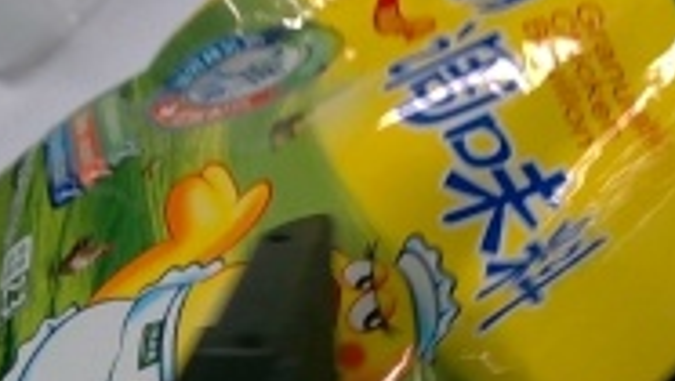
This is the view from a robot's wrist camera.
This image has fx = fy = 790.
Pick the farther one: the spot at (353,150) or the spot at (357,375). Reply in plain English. Of the spot at (353,150) and the spot at (357,375), the one with the larger depth is the spot at (353,150).
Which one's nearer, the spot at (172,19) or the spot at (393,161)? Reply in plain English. Of the spot at (393,161) and the spot at (172,19), the one nearer the lens is the spot at (393,161).
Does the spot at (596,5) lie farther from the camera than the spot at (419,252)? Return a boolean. True
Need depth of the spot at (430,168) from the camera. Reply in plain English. From the lens, the spot at (430,168) is about 124 mm away.
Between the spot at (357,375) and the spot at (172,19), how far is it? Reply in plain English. The Euclidean distance from the spot at (172,19) to the spot at (357,375) measures 157 mm.
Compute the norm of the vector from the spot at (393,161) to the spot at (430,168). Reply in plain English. The estimated distance from the spot at (430,168) to the spot at (393,161) is 6 mm.
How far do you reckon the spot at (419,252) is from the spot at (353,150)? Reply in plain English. The distance separating the spot at (419,252) and the spot at (353,150) is roughly 32 mm.
